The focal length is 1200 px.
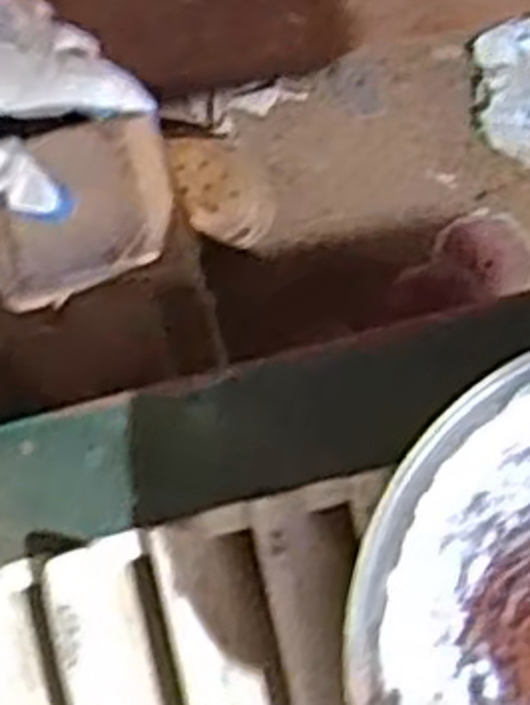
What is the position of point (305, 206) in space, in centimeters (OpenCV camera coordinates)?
(4.1, -14.8, 119.5)

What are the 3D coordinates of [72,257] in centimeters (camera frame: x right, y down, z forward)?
(-7.9, -3.9, 49.1)

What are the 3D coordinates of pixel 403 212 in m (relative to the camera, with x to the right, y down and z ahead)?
(0.138, -0.141, 1.190)

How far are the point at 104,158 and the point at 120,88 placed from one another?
0.097 ft

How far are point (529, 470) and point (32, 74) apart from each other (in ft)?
0.788

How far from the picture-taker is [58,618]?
18.07 inches

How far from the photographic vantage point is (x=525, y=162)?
3.892ft

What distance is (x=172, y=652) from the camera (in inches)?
18.25

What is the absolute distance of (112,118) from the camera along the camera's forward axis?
49.3 cm

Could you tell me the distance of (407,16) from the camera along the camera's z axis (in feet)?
3.847

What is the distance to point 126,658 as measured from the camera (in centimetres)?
47.0

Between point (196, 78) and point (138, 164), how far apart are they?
70.4 centimetres

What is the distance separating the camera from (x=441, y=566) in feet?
1.479

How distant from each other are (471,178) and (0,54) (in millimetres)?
806

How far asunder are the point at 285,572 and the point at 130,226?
15.2cm

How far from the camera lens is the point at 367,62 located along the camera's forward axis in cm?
118.5

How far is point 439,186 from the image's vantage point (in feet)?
3.895
